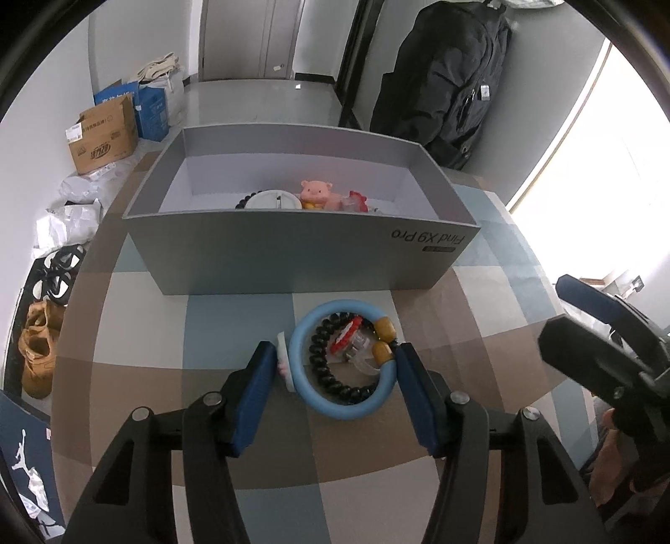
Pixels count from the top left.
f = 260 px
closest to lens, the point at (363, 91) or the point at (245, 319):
point at (245, 319)
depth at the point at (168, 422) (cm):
6.3
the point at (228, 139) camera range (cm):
14.8
